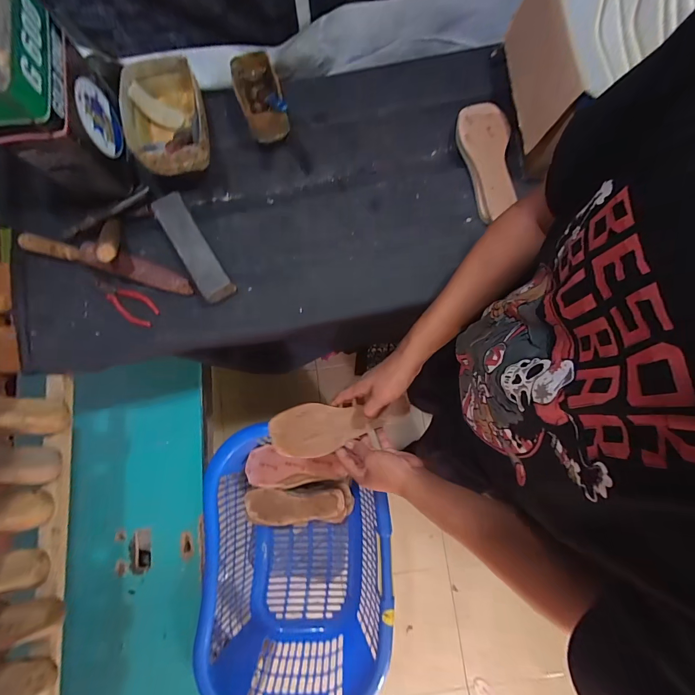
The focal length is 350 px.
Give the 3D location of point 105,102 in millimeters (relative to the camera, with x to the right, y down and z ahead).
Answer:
(-387, -392, 564)

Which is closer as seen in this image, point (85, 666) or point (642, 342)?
point (642, 342)

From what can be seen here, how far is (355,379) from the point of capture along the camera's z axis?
1.50 m

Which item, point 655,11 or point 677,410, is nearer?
point 677,410

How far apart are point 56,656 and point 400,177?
94.6 cm

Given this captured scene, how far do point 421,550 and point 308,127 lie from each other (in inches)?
57.40

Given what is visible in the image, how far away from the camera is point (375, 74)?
649 millimetres

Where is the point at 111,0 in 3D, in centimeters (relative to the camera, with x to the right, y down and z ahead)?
(-41.6, -61.3, 62.4)

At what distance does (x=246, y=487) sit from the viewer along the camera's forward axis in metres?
0.93

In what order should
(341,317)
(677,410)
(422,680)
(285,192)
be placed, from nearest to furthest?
(677,410) < (341,317) < (285,192) < (422,680)

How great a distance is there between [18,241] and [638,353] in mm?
835

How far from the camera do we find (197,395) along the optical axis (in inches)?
32.80

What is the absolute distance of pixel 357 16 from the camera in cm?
74.3

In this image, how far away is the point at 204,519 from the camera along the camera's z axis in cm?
81.1

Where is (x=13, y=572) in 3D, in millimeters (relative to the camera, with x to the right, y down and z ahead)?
(-487, 329, 515)

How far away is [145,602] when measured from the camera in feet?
2.55

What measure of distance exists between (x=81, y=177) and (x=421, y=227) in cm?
55.3

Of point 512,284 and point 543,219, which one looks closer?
point 543,219

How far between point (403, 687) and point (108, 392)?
141.9 centimetres

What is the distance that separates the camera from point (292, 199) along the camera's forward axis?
630 mm

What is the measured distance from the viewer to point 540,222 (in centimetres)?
40.9

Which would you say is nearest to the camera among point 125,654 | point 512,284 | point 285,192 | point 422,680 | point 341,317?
point 512,284

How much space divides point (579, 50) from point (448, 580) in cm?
155.8
